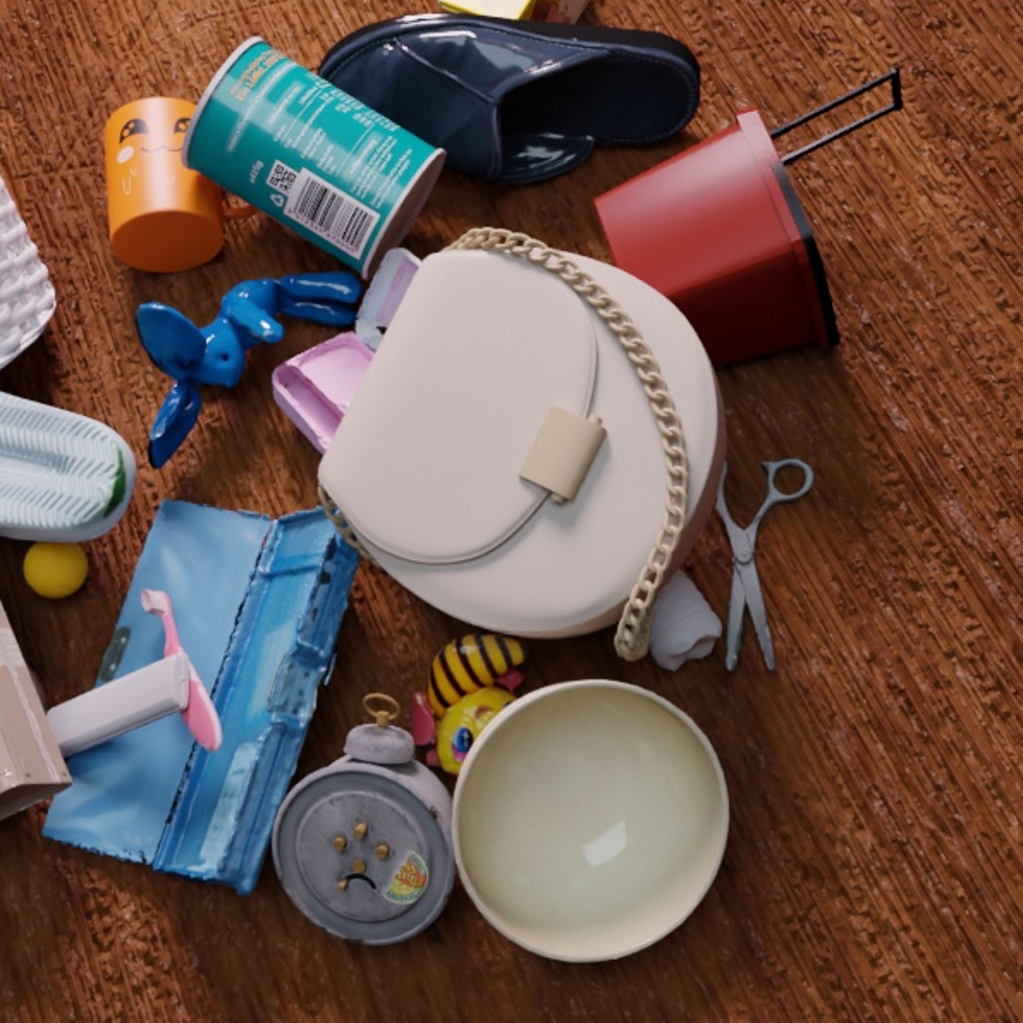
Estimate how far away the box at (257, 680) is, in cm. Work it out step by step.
Opposite edges: (305, 510), (173, 875)
Physical size ≈ 23.6 cm
Size in the image = √((305 - 173)² + (875 - 510)²) = 388 px
Focal length ≈ 1580 px
Depth = focal length × physical size / size in the image = 1580 × 23.6 / 388 = 96.1 cm
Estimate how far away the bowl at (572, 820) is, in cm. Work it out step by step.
Opposite edges: (590, 680), (590, 962)
Physical size ≈ 15.5 cm
Size in the image = 962 - 680 = 282 px
Depth = focal length × physical size / size in the image = 1580 × 15.5 / 282 = 86.8 cm
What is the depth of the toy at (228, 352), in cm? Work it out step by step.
Opposite edges: (148, 445), (362, 285)
Physical size ≈ 17.4 cm
Size in the image = √((362 - 148)² + (445 - 285)²) = 267 px
Depth = focal length × physical size / size in the image = 1580 × 17.4 / 267 = 103.0 cm
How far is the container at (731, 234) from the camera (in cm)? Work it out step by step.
Opposite edges: (598, 197), (898, 110)
Physical size ≈ 19.2 cm
Size in the image = √((898 - 598)² + (197 - 110)²) = 312 px
Depth = focal length × physical size / size in the image = 1580 × 19.2 / 312 = 97.2 cm
